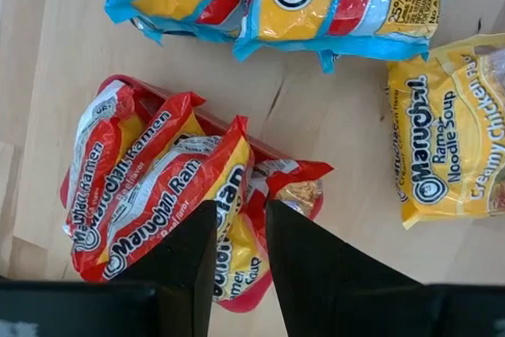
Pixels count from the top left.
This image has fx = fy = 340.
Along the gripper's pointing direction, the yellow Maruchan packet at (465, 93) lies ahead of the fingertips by 13.6 centimetres.
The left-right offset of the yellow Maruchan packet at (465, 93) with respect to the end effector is 16.8 centimetres right.
